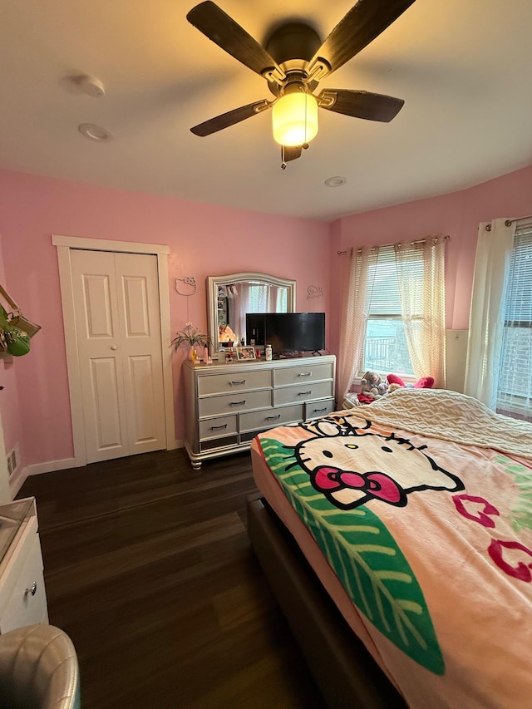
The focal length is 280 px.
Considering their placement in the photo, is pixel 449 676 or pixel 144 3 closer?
pixel 449 676

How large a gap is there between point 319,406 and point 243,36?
2871mm

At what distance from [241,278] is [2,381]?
2237mm

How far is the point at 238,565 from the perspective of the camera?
1.62m

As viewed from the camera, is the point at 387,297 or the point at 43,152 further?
the point at 387,297

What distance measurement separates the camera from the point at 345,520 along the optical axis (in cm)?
105

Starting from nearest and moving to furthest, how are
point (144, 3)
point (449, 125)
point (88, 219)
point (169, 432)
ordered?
point (144, 3)
point (449, 125)
point (88, 219)
point (169, 432)

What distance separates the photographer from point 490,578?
83 cm

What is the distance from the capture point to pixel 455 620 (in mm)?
728

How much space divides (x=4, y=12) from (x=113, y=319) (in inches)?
76.5

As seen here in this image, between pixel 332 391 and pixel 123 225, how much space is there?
8.94ft

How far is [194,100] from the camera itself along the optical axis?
1514mm

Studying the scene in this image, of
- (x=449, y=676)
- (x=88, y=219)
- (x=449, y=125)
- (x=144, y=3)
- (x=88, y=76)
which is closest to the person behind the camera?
(x=449, y=676)

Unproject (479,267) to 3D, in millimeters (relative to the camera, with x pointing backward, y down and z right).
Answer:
(-2453, -757, 1850)

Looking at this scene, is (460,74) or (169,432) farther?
(169,432)

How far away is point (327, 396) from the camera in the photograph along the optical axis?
3242 mm

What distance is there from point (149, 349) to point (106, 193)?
1455mm

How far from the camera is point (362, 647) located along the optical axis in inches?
36.8

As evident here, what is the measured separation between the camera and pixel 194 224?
9.48 feet

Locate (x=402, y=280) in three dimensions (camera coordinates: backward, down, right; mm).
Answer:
(-2963, -775, 1433)

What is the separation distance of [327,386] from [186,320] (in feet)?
5.64

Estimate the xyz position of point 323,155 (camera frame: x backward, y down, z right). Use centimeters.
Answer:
(-202, -143, 41)

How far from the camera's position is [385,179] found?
2.42 metres
